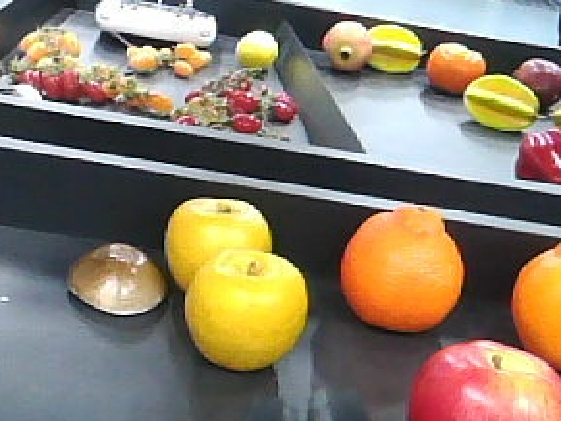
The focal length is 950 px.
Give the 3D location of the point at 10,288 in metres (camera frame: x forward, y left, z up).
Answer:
(0.702, 0.200, -0.058)

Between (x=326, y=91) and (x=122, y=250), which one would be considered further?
(x=326, y=91)

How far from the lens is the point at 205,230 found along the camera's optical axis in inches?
27.78

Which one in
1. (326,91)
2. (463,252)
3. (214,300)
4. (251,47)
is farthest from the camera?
(251,47)

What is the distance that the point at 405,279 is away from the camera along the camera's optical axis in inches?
27.82

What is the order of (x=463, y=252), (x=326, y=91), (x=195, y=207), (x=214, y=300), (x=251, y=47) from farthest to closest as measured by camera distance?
(x=251, y=47) → (x=326, y=91) → (x=463, y=252) → (x=195, y=207) → (x=214, y=300)

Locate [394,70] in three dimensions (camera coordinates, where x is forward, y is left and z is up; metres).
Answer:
(1.545, -0.183, 0.228)

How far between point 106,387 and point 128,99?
598 mm

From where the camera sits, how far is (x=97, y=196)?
2.605ft

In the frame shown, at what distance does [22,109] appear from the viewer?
87.9cm

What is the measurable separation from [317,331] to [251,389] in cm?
10.6

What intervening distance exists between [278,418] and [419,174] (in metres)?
0.797

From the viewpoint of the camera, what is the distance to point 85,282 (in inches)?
27.73

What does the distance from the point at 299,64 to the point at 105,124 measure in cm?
54.7

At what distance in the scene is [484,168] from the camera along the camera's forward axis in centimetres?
116.6

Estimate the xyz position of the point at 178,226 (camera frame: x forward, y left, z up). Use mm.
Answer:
(721, 79, -13)

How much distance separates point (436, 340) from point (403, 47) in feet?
2.825

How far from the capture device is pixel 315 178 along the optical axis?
0.898 metres

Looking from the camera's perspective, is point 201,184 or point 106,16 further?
point 106,16

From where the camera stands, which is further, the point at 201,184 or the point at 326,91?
the point at 326,91

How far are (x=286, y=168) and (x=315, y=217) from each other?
110mm

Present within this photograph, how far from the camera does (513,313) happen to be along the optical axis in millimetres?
740

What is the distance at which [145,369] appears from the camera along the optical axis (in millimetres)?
633
